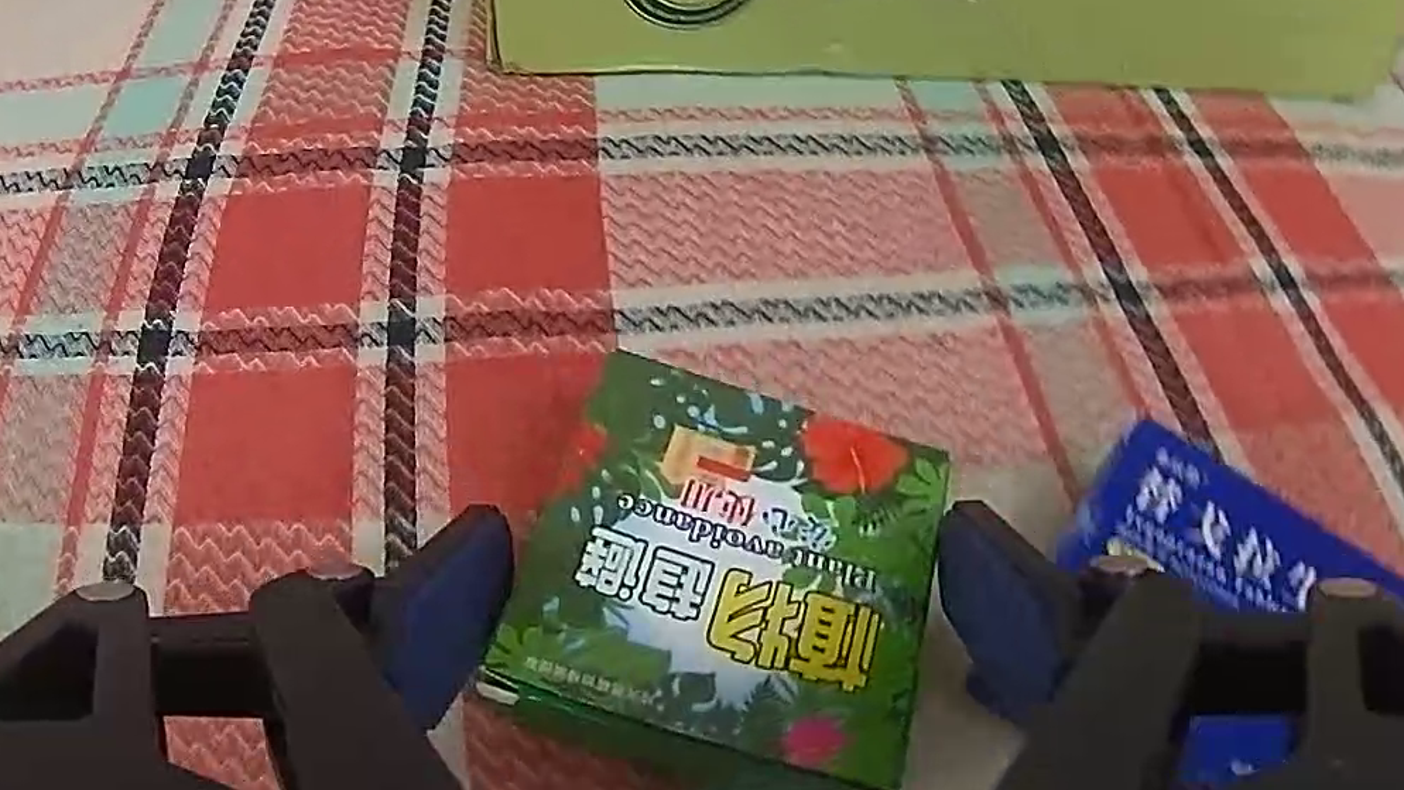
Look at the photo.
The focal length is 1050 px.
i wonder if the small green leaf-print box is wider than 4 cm yes
